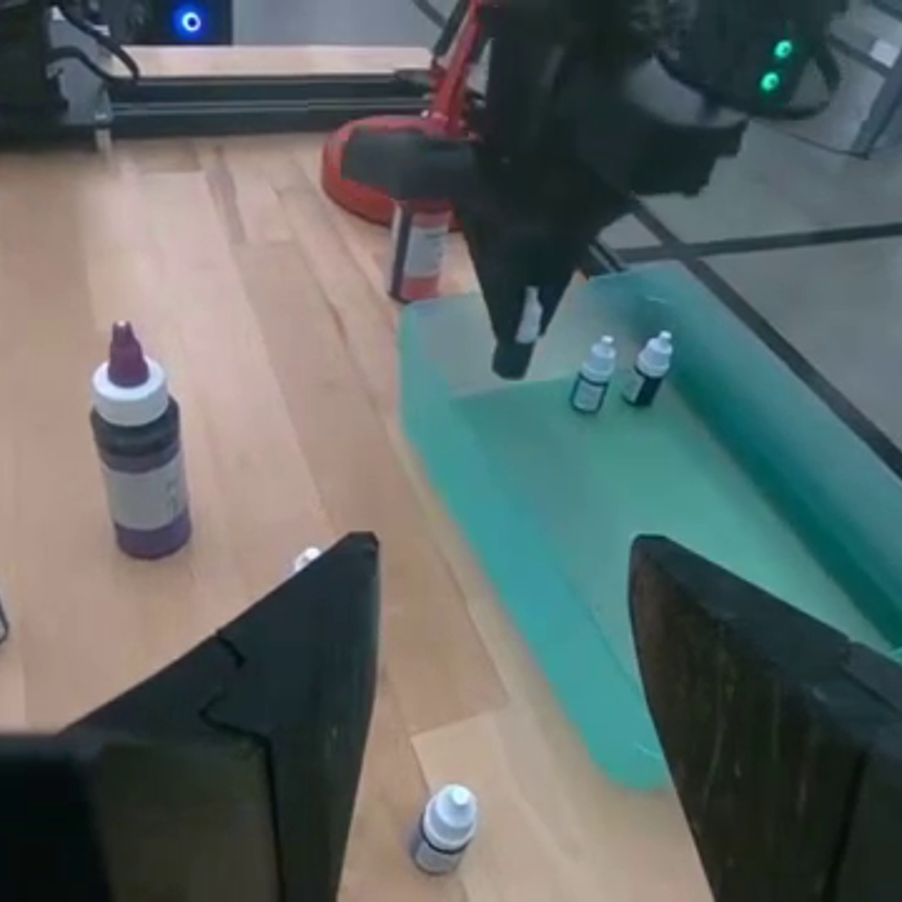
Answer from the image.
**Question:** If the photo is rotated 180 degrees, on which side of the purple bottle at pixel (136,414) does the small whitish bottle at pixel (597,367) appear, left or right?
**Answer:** left

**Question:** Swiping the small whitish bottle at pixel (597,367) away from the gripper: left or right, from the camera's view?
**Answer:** right

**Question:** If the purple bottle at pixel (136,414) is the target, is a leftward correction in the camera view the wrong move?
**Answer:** no

